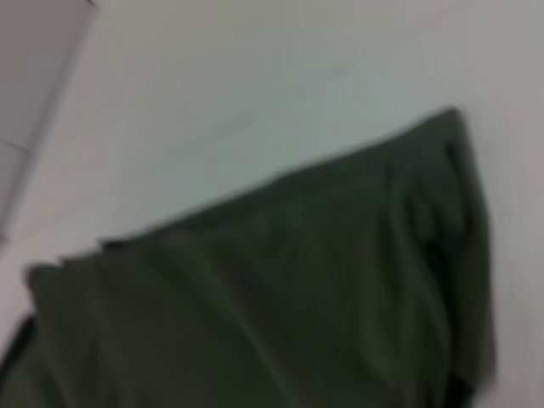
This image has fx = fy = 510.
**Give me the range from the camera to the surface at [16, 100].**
about 99.4 cm

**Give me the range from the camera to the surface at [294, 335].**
about 33.0 cm

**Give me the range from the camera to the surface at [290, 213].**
about 38.5 cm

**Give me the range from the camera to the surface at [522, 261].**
about 25.5 cm

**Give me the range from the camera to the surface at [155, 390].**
about 41.6 cm

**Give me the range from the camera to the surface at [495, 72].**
about 31.5 cm

